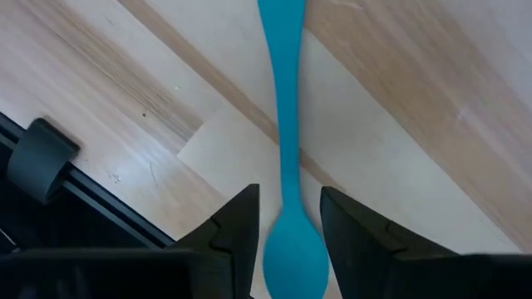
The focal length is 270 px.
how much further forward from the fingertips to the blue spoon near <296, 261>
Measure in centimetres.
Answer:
2.2
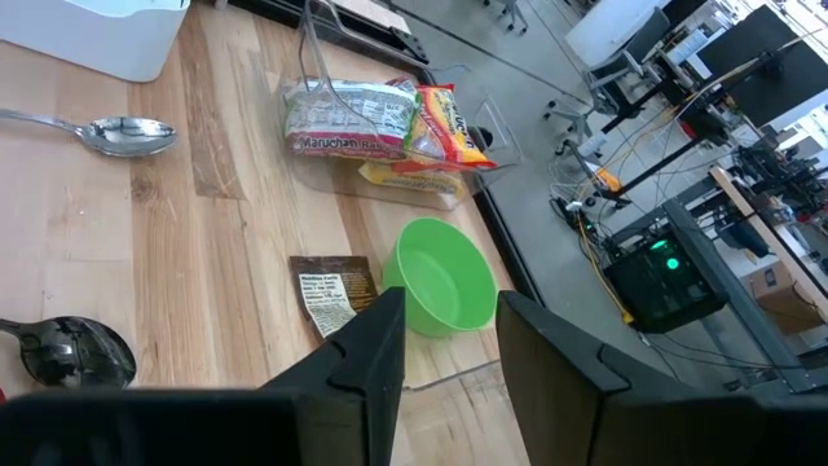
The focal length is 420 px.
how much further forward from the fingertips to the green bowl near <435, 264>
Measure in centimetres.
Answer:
31.7
